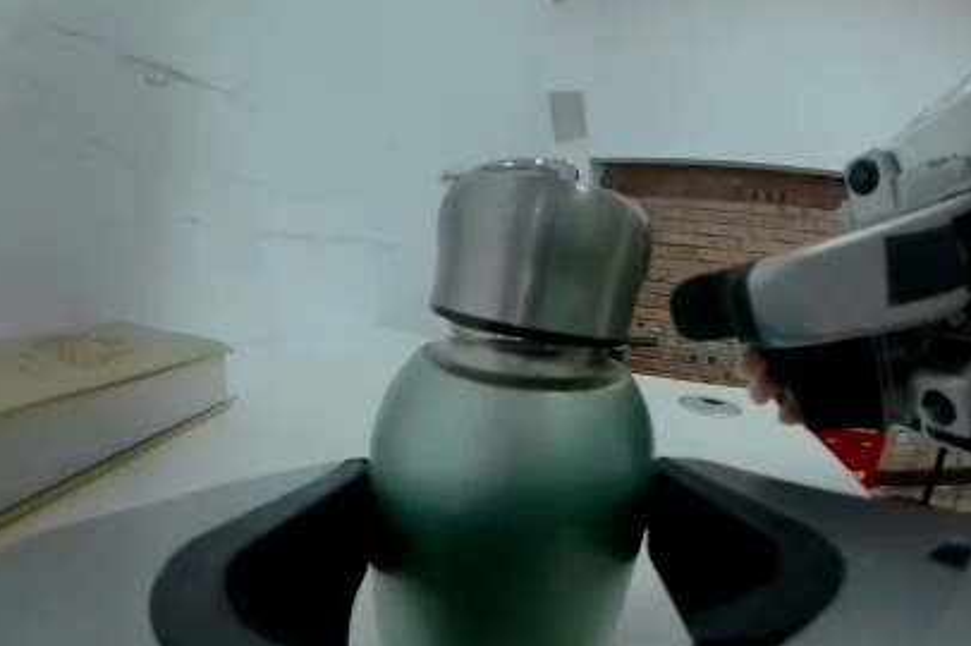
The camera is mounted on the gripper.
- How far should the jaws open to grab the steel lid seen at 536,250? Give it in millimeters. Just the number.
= 59
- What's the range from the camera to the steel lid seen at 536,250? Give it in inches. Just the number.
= 3.3
